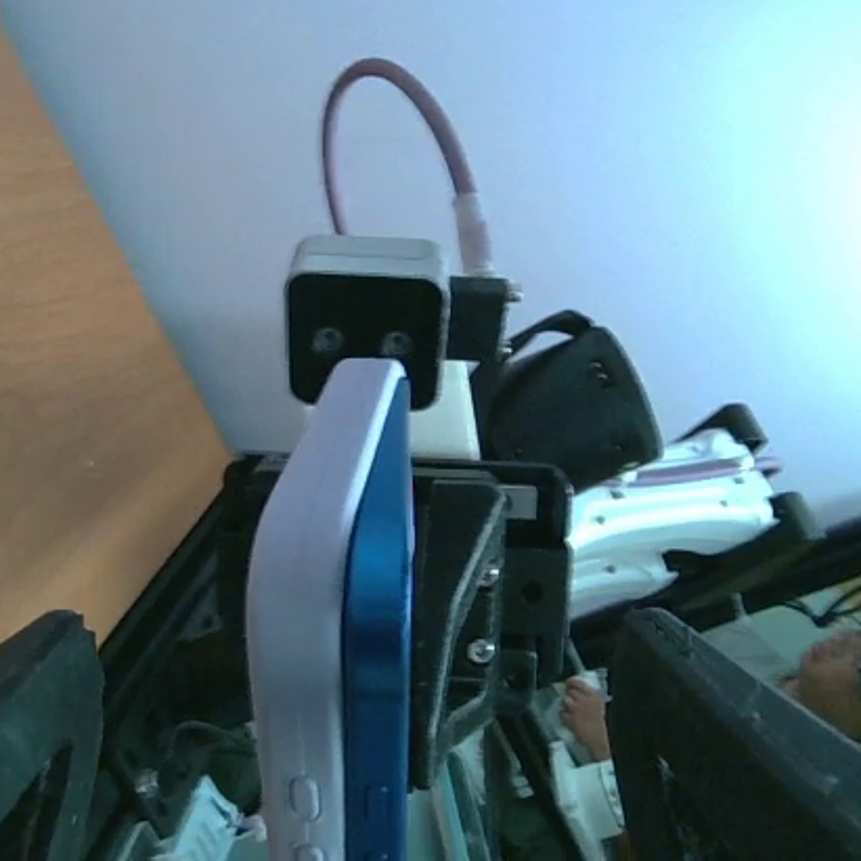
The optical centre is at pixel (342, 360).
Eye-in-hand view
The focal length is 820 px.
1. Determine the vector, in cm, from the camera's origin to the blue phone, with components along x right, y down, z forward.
(0.4, 3.0, 9.3)
